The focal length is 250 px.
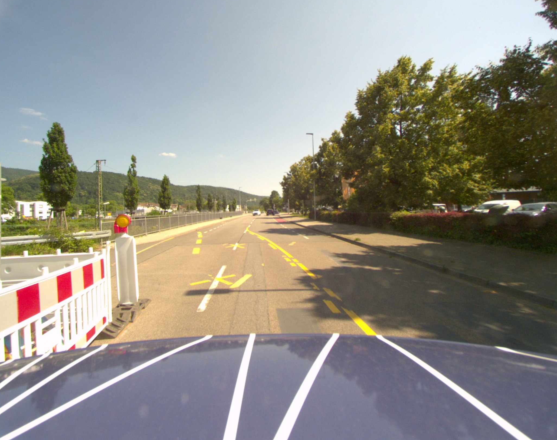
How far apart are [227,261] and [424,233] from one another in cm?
869

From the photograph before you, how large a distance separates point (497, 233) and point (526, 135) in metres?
2.94

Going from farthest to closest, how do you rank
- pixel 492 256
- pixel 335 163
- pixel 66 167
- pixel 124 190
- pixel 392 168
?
pixel 335 163
pixel 124 190
pixel 392 168
pixel 66 167
pixel 492 256

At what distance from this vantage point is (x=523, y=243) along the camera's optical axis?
25.1 ft

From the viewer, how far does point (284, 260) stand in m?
8.21

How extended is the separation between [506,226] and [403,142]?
850cm

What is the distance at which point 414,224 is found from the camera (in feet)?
39.9

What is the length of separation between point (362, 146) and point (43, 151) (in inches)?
732

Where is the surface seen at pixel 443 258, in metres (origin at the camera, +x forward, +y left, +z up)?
(8.03, -4.86, -1.13)

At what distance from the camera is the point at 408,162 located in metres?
15.1

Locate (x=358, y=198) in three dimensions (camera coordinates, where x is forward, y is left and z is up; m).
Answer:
(18.60, -5.64, 1.58)

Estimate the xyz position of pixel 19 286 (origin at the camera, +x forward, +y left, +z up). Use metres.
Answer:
(2.81, 3.29, -0.85)

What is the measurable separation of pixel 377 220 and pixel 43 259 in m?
16.2

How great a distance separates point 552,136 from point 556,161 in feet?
2.85

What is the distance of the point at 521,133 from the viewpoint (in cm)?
715

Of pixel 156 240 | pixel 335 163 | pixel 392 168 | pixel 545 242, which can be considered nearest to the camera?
pixel 545 242

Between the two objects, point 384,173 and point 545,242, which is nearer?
point 545,242

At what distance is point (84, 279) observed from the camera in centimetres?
258

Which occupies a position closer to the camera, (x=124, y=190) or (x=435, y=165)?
(x=435, y=165)

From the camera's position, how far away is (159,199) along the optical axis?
24.7 meters

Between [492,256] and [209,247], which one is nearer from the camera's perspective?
[492,256]

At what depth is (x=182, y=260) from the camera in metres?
8.43

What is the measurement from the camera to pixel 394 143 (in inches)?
639
